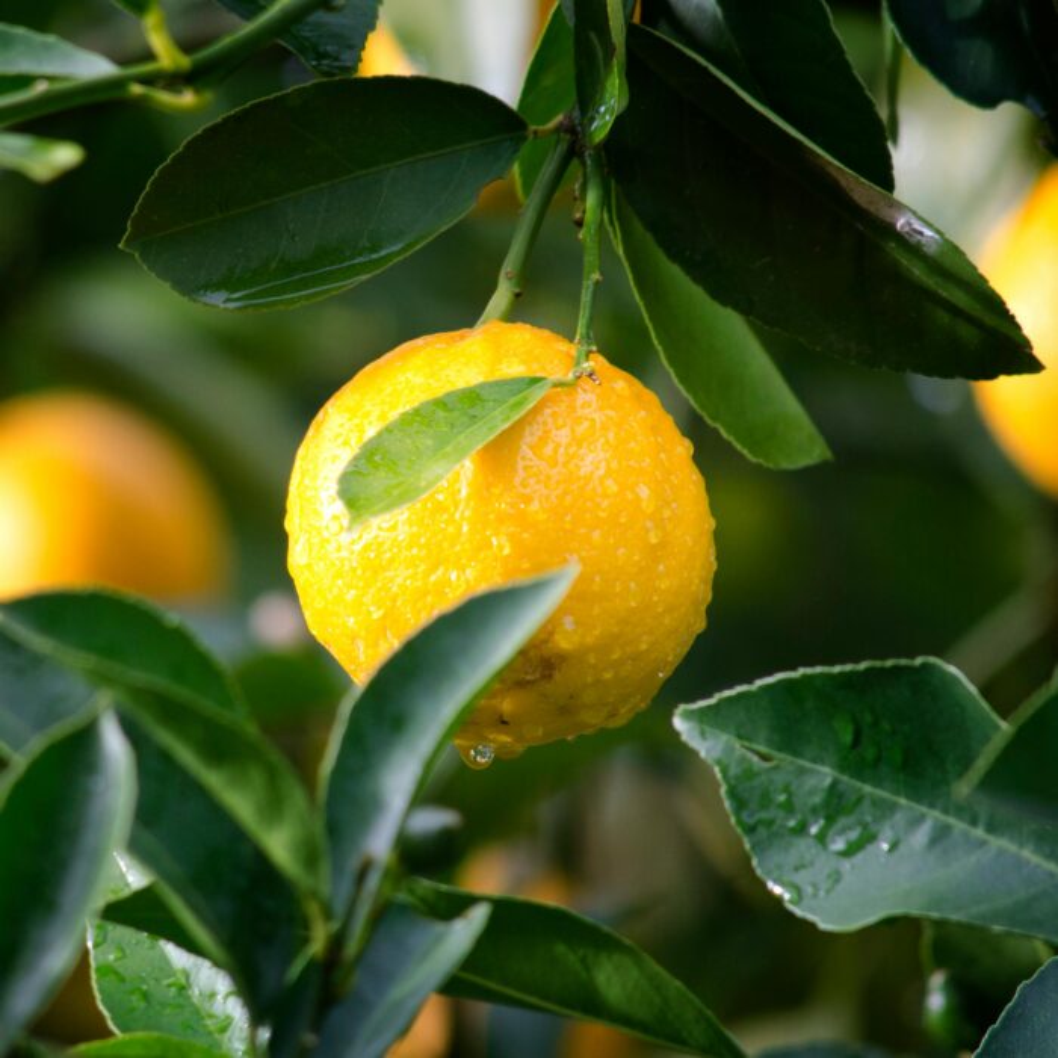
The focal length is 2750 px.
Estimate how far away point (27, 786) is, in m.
0.329
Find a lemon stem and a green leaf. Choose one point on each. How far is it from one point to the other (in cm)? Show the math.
Lemon stem: pixel (590, 257), depth ≈ 41.0 cm
Green leaf: pixel (797, 228), depth ≈ 42.3 cm
Difference across the image ≈ 3.3 cm
Depth difference = 42.3 − 41.0 = 1.3 cm
Total distance = √(difference across the image² + depth difference²) = √(3.3² + 1.3²) = 3.5 cm
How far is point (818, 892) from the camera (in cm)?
40.7
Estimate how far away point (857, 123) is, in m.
0.426
